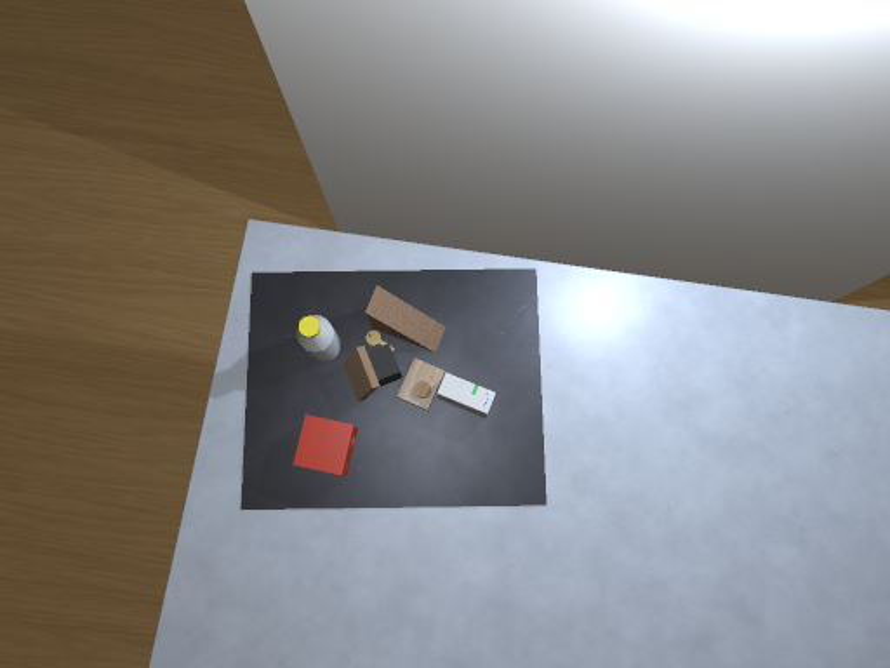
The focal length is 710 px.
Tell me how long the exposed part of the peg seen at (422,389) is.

1 centimeter

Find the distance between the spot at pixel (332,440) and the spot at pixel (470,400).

21 centimeters

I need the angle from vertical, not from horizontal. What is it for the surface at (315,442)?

90 degrees

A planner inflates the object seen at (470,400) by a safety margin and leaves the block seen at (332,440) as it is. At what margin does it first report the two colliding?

13 centimeters

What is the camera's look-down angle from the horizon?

78 degrees

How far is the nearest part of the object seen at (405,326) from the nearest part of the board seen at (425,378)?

2 centimeters

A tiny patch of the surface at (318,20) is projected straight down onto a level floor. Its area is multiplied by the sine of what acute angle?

0 degrees

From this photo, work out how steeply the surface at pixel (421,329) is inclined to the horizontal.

44 degrees

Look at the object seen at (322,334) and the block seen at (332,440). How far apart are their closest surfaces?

9 centimeters

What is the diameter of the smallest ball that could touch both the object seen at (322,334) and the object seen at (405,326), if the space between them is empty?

5 centimeters

